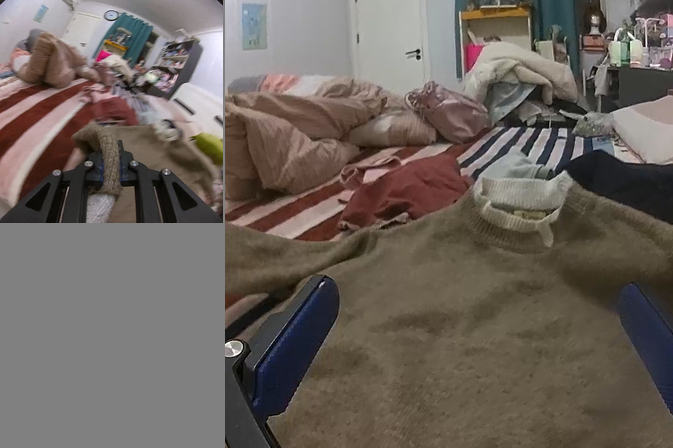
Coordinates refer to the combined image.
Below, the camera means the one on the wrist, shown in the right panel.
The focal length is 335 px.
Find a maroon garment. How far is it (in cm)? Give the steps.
Position in the image: (407, 189)
Endpoints: (339, 221), (460, 171)
Apparent size = √((460 − 339)² + (221 − 171)²) = 131 px
Actual size ≈ 24.9 cm
Depth = focal length × actual size ÷ apparent size = 335 × 24.9 ÷ 131 = 63.7 cm
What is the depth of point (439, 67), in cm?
326.0
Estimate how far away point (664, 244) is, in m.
0.292
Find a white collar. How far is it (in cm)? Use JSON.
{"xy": [518, 204], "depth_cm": 45.5}
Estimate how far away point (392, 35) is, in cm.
327.8
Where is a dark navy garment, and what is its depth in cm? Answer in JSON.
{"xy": [641, 186], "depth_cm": 45.3}
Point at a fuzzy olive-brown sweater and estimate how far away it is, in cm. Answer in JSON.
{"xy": [463, 314], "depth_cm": 35.2}
